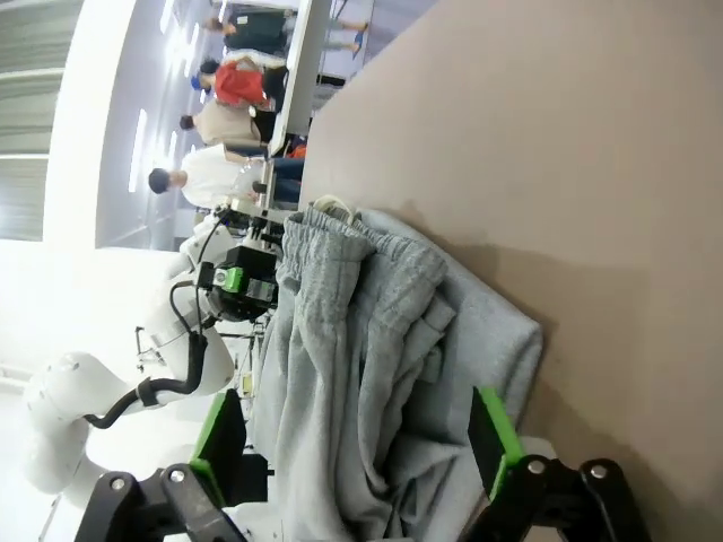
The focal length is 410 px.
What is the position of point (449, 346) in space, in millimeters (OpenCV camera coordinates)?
(37, 27, 169)

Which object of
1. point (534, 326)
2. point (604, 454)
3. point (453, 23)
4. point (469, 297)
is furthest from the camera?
point (453, 23)

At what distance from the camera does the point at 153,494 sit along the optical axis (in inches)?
3.39

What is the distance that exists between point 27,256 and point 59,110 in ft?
5.034

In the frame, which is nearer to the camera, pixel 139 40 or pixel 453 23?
pixel 453 23

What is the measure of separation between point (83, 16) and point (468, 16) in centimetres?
463.1

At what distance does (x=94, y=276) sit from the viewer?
3.570 m

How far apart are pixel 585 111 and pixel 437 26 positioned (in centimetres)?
17.1

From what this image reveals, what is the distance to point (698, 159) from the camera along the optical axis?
0.080m

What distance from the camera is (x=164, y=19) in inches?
159.72

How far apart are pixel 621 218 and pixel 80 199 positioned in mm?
4414

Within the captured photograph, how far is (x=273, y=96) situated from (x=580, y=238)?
1.874 metres

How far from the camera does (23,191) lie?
3.124 m

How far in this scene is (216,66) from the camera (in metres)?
3.537

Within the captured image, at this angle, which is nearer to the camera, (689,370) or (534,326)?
(689,370)

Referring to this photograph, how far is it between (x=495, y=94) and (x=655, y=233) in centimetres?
11.6

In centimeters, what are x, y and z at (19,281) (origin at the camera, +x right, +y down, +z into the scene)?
(-361.7, -0.5, 324.6)

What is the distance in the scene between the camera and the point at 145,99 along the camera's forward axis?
4328 millimetres

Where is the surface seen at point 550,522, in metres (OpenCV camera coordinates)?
(0.049, 0.063, 0.086)

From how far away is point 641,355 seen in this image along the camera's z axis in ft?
0.323

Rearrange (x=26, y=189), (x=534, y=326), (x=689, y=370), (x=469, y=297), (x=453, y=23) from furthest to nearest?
1. (x=26, y=189)
2. (x=453, y=23)
3. (x=469, y=297)
4. (x=534, y=326)
5. (x=689, y=370)

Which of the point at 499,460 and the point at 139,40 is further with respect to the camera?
the point at 139,40

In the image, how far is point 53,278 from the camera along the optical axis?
11.163 feet
